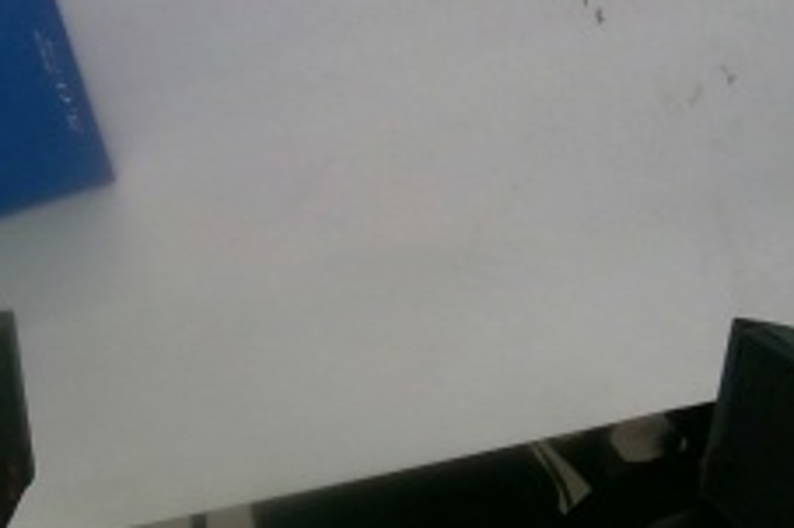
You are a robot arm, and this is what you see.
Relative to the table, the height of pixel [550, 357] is zero centimetres.
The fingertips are eighteen centimetres off the table.
